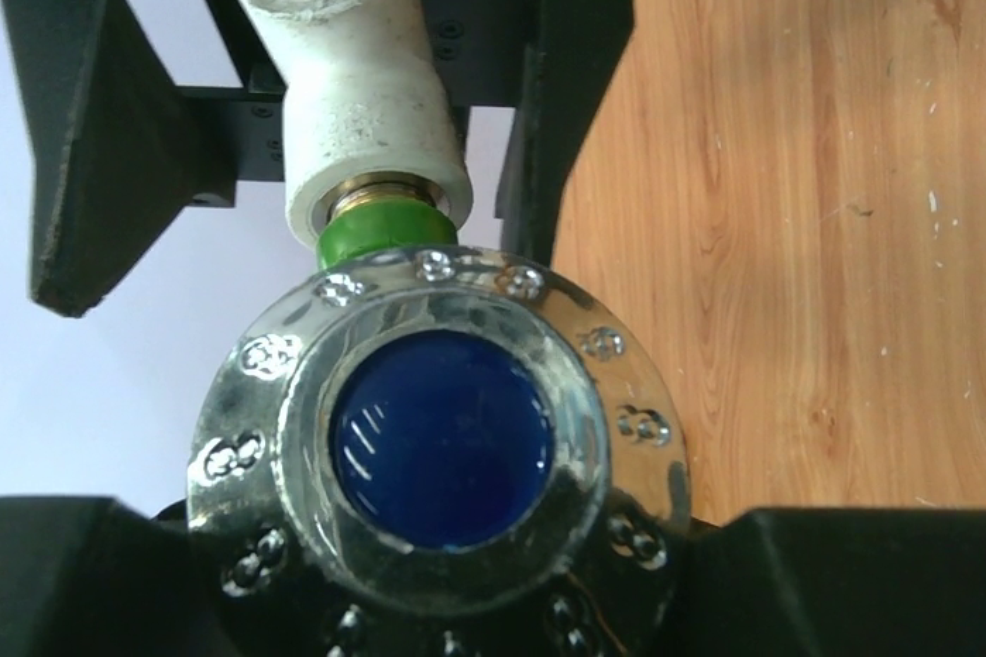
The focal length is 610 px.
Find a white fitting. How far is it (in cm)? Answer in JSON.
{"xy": [340, 28], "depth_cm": 11.9}
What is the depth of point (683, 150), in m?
0.42
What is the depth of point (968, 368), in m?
0.24
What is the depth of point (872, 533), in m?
0.03
